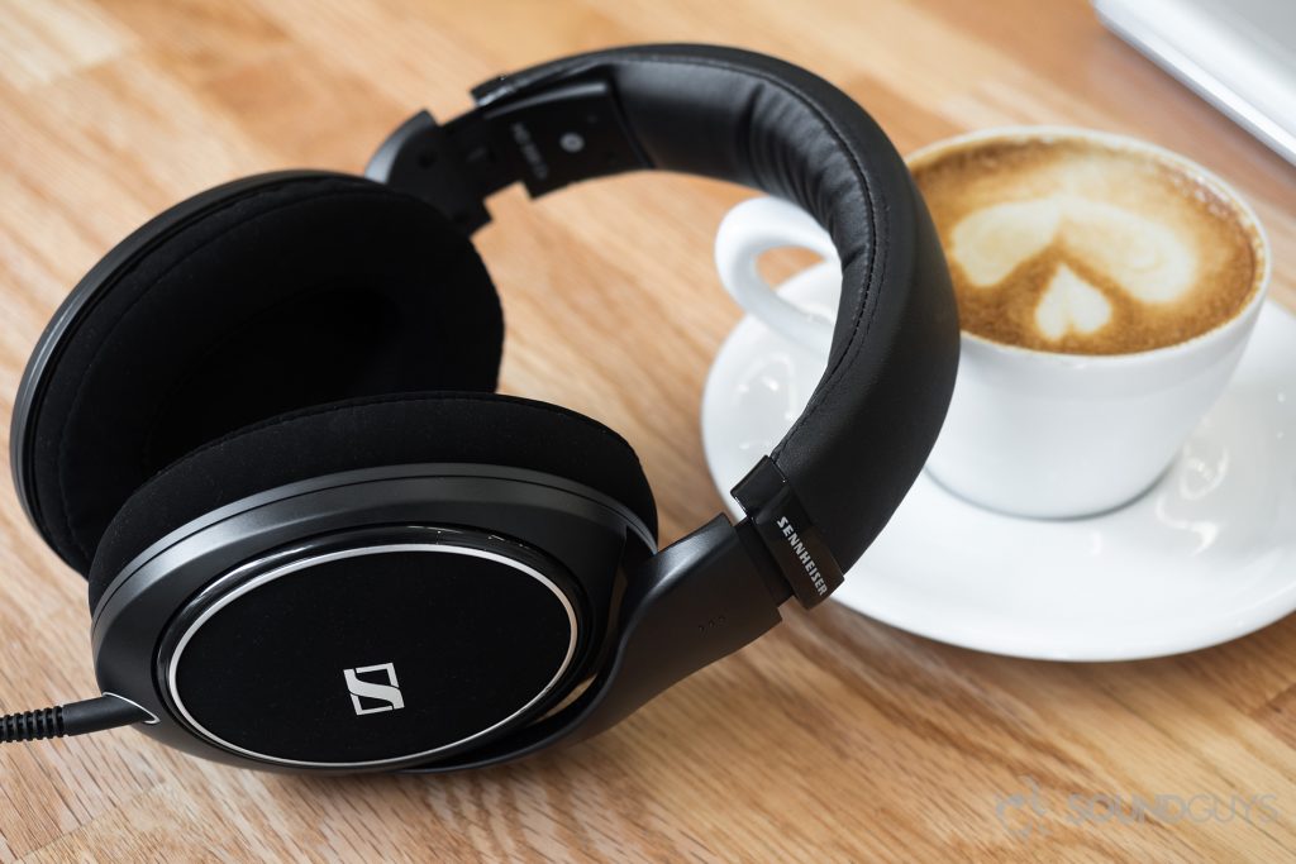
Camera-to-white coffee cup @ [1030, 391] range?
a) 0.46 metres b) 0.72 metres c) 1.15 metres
a) 0.46 metres

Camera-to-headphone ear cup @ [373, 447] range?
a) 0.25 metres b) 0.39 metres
b) 0.39 metres

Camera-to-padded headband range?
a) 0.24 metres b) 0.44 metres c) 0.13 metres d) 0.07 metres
b) 0.44 metres

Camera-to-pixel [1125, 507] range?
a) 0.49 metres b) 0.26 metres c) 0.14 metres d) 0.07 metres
a) 0.49 metres

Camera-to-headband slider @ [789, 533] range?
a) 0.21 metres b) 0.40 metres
b) 0.40 metres

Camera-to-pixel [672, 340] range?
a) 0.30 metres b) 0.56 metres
b) 0.56 metres

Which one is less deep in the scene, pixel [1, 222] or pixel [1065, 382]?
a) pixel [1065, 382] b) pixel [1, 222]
a) pixel [1065, 382]

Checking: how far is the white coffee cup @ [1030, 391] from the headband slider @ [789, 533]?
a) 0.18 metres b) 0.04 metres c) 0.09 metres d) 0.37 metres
c) 0.09 metres

